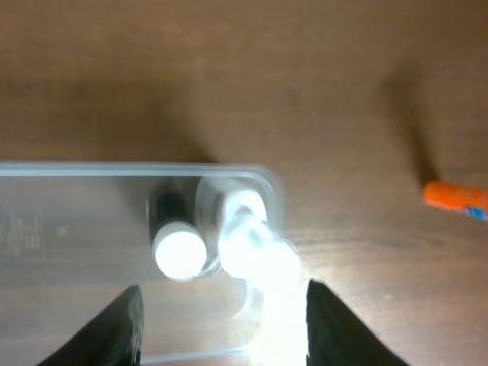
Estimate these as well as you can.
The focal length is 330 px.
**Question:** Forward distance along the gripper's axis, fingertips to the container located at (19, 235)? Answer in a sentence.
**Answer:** Moving straight along its axis, the tool tip reaches the level of the container located at (19, 235) after 17.1 cm.

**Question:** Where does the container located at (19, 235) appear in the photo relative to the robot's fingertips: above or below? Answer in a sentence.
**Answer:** In the photo, the container located at (19, 235) is above the robot's fingertips.

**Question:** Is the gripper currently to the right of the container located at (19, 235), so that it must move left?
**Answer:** Yes.

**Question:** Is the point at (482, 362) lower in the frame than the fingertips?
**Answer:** Yes.

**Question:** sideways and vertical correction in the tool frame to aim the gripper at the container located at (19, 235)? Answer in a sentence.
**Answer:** In the gripper's frame, pointing the fingers straight at the container located at (19, 235) calls for a shift of 17.2 cm to the left and 9.2 cm down.

